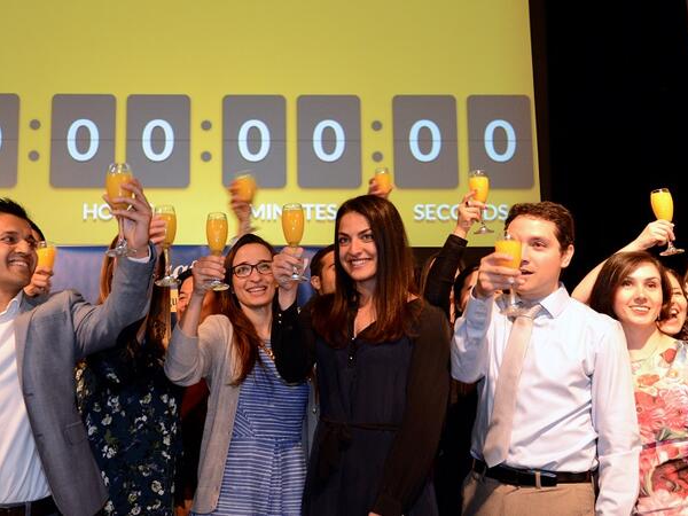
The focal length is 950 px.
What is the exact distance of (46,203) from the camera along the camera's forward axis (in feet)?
19.7

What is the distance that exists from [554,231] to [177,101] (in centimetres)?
384

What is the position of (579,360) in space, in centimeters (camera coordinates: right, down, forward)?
(66, 29, 279)

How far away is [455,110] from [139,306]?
4214mm

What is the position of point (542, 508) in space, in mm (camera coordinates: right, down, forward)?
(540, 688, 2686)

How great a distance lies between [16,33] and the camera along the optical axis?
20.1 feet

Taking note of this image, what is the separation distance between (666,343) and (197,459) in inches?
72.6

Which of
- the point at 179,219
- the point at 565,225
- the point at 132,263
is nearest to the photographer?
the point at 132,263

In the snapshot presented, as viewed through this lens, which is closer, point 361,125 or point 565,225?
point 565,225

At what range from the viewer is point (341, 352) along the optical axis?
2.92 metres

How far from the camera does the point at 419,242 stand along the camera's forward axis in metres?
6.29

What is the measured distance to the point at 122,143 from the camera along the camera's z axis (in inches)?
240

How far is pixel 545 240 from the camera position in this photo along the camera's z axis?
289 cm

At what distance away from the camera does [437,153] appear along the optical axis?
634cm

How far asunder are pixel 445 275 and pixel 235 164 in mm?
3371

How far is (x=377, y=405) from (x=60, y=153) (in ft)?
12.9

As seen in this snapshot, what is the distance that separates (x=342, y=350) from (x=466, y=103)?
382cm

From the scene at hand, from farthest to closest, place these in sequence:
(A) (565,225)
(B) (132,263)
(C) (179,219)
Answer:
1. (C) (179,219)
2. (A) (565,225)
3. (B) (132,263)

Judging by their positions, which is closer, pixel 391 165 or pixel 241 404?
pixel 241 404

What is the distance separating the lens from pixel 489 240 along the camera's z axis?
637cm

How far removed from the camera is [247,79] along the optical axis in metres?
6.29

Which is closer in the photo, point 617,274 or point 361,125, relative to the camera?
point 617,274

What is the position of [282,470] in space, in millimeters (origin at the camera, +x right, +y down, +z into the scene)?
(-205, 708, 3153)
